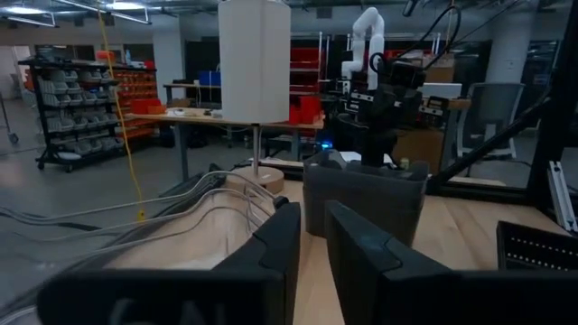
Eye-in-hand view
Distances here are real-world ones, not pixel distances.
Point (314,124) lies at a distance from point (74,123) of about 3.52 m.
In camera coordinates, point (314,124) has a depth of 2.85 m.
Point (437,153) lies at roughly 2.27 m from the camera.
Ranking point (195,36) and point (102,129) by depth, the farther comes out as point (195,36).
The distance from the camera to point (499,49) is 4.16 m.
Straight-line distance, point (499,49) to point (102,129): 6.04 m.
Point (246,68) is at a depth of 0.63 m.
